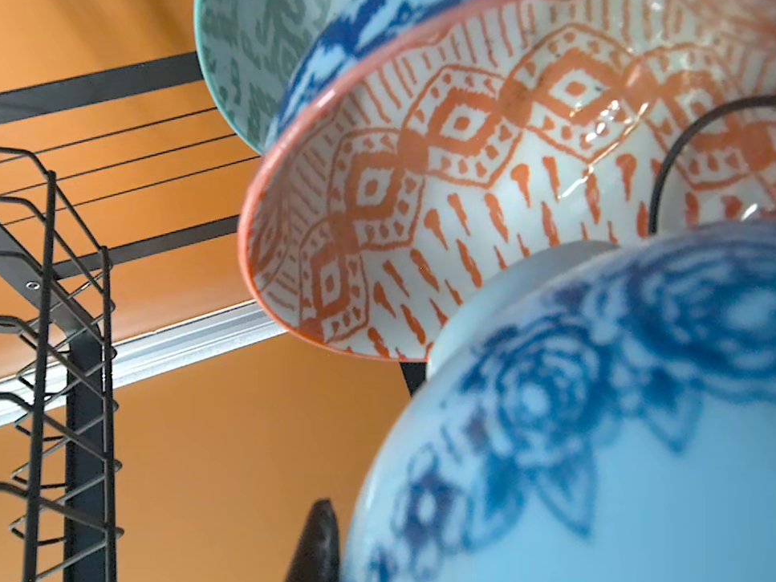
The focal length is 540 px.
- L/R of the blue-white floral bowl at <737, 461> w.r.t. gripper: right
